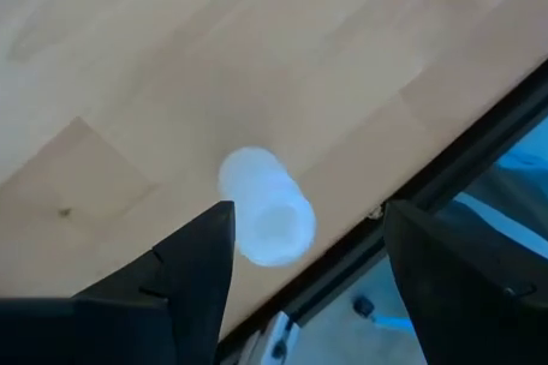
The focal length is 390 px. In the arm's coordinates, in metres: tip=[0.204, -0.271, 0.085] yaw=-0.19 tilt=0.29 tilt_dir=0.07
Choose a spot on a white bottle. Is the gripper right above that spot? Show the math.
White bottle: at (266, 205)
Going straight down, the gripper lands at: (240, 141)
Offset right in the image ~ -0.003 m
Offset up in the image ~ -0.010 m
Image right, in the arm's axes = (cos(yaw), sin(yaw)) = (cos(-0.19), sin(-0.19)) = (0.982, -0.189)
Image up, in the arm's axes = (-sin(yaw), cos(yaw)) = (0.189, 0.982)
Move = offset right * image right + offset up * image up = -0.003 * (0.982, -0.189) + (-0.010) * (0.189, 0.982) = (-0.005, -0.009) m
Target = tip + move = (0.204, -0.271) + (-0.005, -0.009) = (0.199, -0.280) m
Distance to move = sqrt((-0.005)**2 + (-0.009)**2) = 0.010 m
Lined up (within 0.02 m)? 0.010 < 0.02, so yes
